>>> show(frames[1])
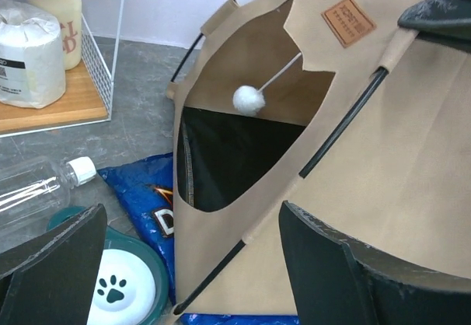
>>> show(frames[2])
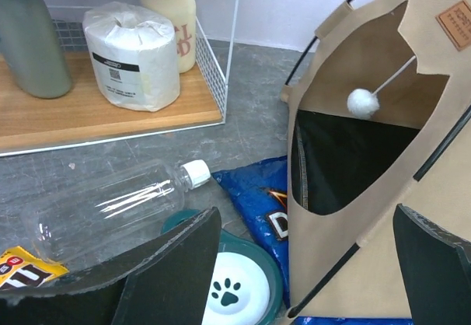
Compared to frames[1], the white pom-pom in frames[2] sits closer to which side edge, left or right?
right
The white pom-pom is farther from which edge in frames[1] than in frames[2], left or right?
right
